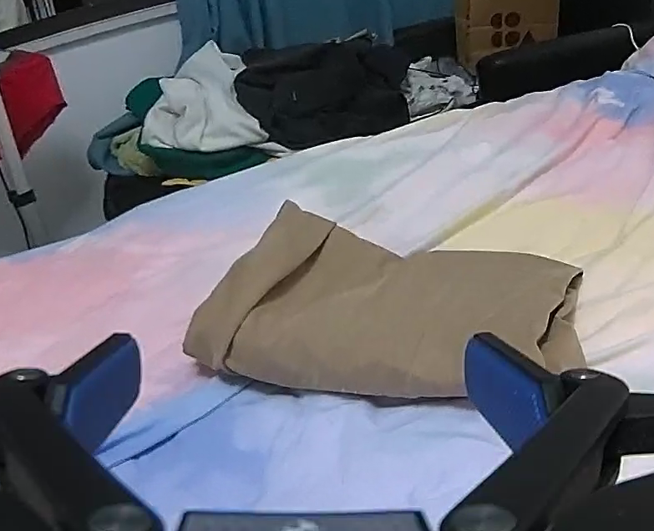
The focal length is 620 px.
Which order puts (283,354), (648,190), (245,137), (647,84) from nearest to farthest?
(283,354) < (648,190) < (647,84) < (245,137)

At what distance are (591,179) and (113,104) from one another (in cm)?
167.0

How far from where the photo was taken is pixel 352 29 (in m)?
2.06

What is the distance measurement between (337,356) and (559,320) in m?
0.17

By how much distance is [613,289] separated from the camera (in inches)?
18.48

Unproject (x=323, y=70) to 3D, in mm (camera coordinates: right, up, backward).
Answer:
(-7, 501, -1551)

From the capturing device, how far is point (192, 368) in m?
0.49

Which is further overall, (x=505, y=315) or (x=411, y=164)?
(x=411, y=164)

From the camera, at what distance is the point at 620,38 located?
1.39 meters

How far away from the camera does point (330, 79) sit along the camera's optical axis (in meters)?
1.54

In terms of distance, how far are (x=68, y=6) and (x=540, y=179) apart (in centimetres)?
193.9

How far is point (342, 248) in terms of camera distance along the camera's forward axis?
51.7 centimetres

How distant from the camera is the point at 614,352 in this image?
404 millimetres

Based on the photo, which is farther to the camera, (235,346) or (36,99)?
(36,99)

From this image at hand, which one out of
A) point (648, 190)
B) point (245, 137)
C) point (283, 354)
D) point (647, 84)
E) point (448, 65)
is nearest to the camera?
point (283, 354)

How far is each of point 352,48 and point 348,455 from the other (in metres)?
1.41

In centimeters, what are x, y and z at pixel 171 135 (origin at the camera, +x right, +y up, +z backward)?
(-38.8, 32.2, -150.2)

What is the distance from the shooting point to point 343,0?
2.02 metres

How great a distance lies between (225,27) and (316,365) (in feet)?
5.71

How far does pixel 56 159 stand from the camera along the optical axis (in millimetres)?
1910

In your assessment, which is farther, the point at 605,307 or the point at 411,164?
the point at 411,164

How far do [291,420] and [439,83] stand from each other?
1.53 metres

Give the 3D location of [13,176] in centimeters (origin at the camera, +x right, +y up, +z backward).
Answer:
(-74.1, 20.0, -133.4)
